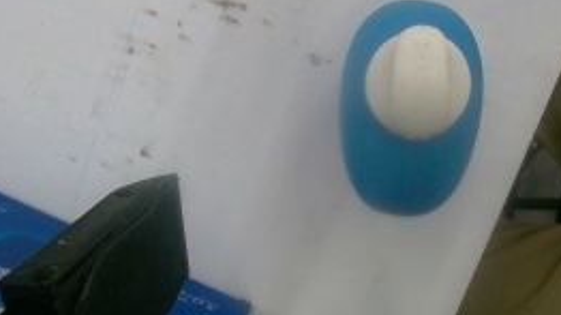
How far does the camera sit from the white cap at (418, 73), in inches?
Approximately 5.4 in

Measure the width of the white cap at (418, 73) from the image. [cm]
Approximately 3.2 cm

